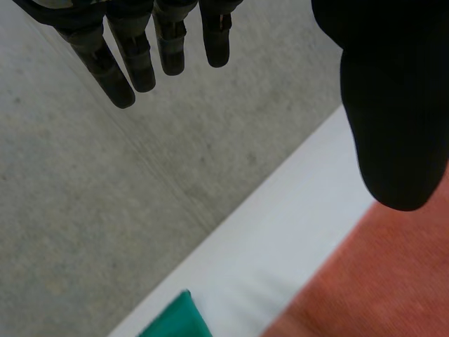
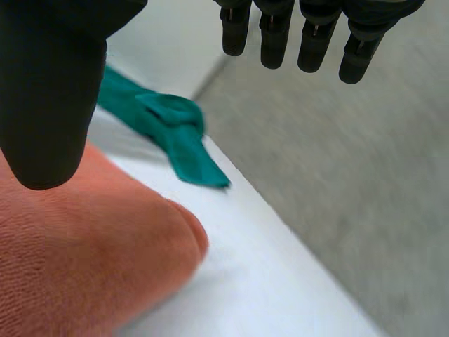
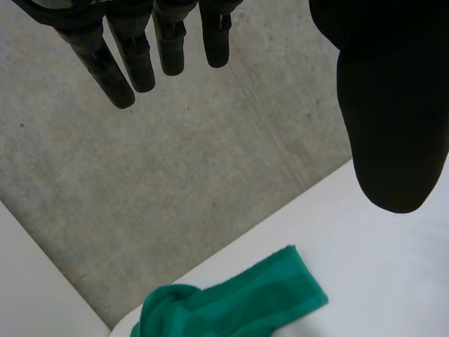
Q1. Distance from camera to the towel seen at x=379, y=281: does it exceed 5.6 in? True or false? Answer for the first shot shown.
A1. true

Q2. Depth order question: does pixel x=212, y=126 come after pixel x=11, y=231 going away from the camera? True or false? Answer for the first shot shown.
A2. true

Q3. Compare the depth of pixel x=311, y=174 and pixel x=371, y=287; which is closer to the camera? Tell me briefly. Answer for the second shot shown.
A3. Looks like pixel x=371, y=287.

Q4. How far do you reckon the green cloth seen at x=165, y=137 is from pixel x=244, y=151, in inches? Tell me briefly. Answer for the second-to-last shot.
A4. That's roughly 12.8 in.

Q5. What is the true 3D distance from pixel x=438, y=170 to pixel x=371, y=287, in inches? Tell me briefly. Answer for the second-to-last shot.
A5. Estimated: 10.7 in.

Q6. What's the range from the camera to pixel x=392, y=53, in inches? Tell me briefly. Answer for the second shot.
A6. About 24.5 in from the camera.

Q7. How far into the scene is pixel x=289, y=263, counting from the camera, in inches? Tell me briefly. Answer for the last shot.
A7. Looks like 16.4 in.

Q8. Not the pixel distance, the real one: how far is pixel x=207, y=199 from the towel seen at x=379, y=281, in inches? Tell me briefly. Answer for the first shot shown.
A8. Best guess: 18.9 in.

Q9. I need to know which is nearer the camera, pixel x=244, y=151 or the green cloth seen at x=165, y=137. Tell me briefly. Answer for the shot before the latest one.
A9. The green cloth seen at x=165, y=137 is closest.

